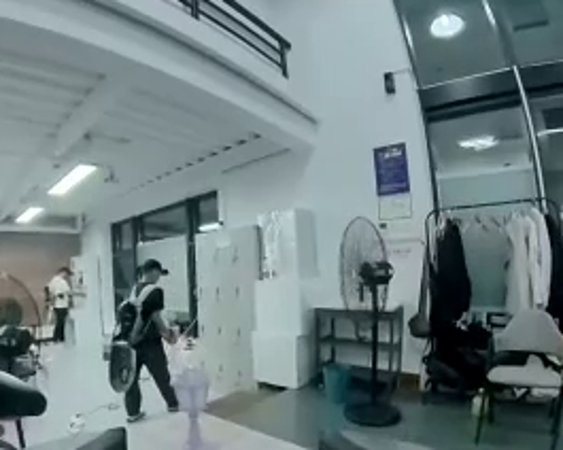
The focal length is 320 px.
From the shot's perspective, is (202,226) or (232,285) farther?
(202,226)

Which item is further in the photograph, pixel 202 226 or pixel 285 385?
pixel 202 226

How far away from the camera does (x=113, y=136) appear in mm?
3169

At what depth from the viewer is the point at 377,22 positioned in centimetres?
318.3

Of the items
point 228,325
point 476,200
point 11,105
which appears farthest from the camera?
point 228,325

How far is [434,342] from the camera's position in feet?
8.401

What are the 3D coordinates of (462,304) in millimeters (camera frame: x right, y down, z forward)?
(1569, 631, 2626)

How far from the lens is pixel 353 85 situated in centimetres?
326.5

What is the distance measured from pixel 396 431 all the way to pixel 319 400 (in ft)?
2.475

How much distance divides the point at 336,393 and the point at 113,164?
3.795m

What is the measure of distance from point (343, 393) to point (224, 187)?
2.790 metres

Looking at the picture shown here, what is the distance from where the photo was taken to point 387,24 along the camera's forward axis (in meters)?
3.116

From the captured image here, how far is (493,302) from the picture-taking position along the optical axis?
265.1 centimetres

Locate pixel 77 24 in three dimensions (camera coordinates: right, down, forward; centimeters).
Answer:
(-105.1, -116.2, 144.5)

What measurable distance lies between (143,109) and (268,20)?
2.035 metres

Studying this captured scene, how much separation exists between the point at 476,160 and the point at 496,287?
3.763ft

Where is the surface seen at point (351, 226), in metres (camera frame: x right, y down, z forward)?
(0.654, 0.004, 3.055)

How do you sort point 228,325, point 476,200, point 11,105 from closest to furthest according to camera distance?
point 11,105
point 476,200
point 228,325

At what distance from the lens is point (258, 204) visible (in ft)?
12.415

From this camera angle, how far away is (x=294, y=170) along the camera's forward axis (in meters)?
3.558

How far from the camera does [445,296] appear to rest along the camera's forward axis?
2.561m

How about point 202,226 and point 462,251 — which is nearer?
point 462,251

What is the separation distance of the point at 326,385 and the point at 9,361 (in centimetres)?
236.8
